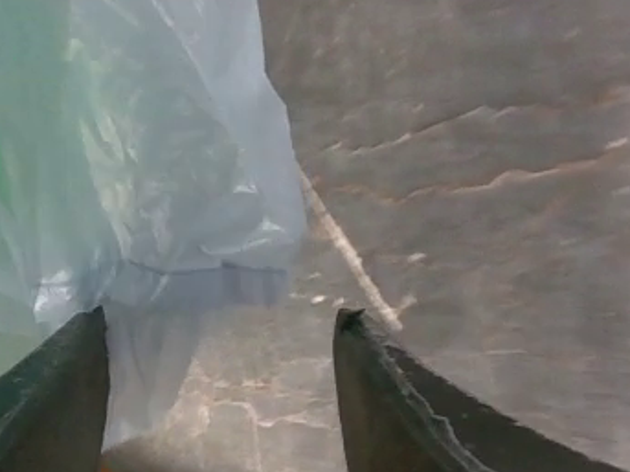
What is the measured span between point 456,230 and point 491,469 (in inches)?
7.23

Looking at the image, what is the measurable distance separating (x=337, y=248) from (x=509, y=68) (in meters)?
0.079

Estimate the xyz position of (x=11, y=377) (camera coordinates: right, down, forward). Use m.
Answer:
(-0.041, 0.019, 0.104)

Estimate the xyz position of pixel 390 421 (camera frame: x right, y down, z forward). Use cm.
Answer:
(0.9, 2.3, 9.8)

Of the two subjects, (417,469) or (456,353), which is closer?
(417,469)

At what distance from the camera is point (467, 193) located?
25.9 cm

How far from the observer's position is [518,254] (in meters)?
0.255

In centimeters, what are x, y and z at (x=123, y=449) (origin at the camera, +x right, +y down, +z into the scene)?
(-6.9, 7.6, 27.8)

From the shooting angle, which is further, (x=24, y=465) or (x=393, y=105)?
(x=393, y=105)

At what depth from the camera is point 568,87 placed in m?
0.255

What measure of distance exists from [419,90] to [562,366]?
9.7cm

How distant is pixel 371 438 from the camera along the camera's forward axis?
0.111 m

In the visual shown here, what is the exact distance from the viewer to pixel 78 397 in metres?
0.112

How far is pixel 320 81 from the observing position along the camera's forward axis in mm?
271

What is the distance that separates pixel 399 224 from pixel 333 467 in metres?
0.082

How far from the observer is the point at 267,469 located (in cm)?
26.7

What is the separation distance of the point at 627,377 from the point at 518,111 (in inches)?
3.42

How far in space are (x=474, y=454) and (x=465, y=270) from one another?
177mm

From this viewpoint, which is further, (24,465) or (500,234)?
(500,234)

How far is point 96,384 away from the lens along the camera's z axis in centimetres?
12.6

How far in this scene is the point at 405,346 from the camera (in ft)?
0.855
